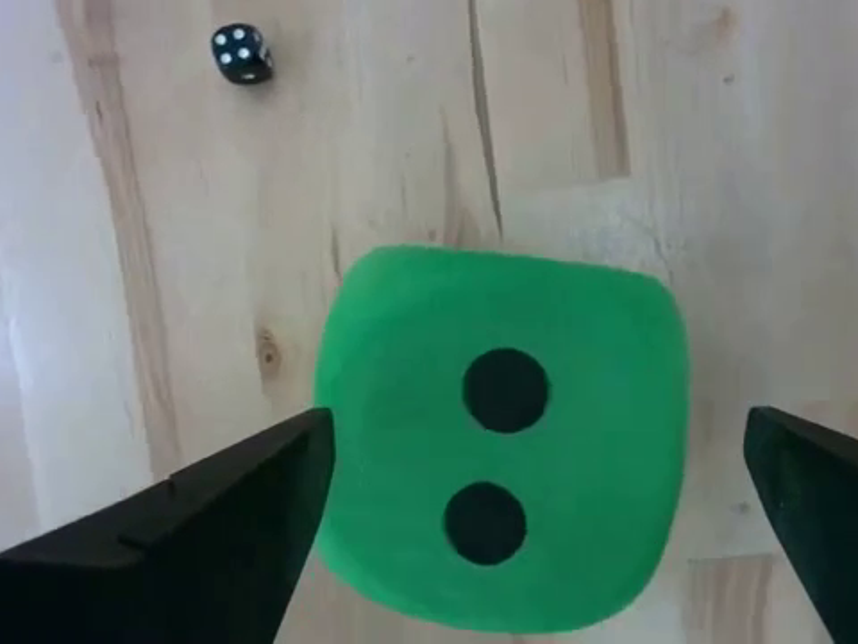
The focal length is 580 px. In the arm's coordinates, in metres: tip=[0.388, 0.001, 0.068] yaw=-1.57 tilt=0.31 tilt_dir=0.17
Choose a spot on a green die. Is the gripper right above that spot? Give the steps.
Green die: at (504, 439)
Spot straight below the gripper: (544, 425)
Offset right in the picture: about -0.007 m
Offset up in the picture: about -0.003 m
Picture right, in the arm's axes = (cos(yaw), sin(yaw)) = (cos(-1.57), sin(-1.57)) = (0.001, -1.000)
Picture up, in the arm's axes = (-sin(yaw), cos(yaw)) = (1.000, 0.001)
Move = offset right * picture right + offset up * picture up = -0.007 * (0.001, -1.000) + (-0.003) * (1.000, 0.001) = (-0.003, 0.007) m
New position = tip + move = (0.388, 0.001) + (-0.003, 0.007) = (0.385, 0.008) m
Length of the move = sqrt((-0.003)^2 + 0.007^2) = 0.008 m
Lined up (within 0.02 m)? 0.008 < 0.02, so yes
